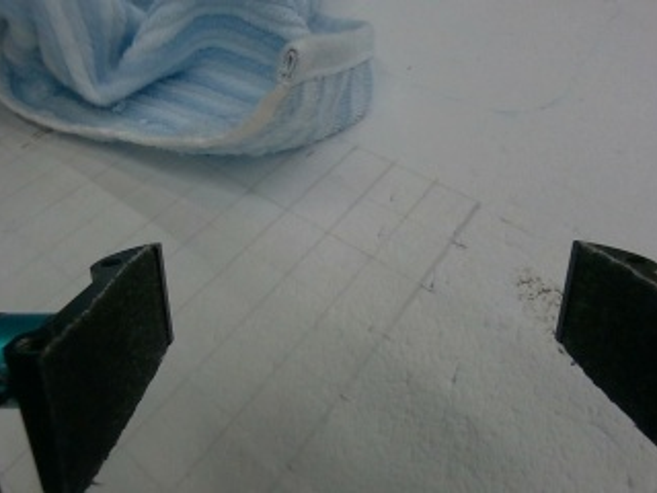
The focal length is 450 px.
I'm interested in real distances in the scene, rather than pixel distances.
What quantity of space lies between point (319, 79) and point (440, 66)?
0.10 m

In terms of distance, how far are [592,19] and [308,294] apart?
0.26 m

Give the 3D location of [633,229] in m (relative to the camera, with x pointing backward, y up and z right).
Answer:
(-0.169, 0.006, 0.114)

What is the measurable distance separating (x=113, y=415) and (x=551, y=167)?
18.5 cm

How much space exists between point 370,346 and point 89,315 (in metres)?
0.09

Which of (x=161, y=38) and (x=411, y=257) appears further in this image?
(x=161, y=38)

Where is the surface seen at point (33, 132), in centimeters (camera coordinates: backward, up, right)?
(-20.2, 5.3, -13.7)

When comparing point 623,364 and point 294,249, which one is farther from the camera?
point 294,249

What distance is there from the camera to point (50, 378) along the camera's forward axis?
0.193ft

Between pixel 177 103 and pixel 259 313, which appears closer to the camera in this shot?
pixel 259 313

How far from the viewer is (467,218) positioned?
0.563 feet

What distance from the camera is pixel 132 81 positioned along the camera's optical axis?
0.676 ft

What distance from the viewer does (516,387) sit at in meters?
0.13

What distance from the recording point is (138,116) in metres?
0.21

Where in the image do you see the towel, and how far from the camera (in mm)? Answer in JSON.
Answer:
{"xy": [177, 70], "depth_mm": 214}

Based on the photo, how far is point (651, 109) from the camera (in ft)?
0.71

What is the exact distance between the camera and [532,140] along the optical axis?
0.20 metres

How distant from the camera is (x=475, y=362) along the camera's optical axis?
0.14 m
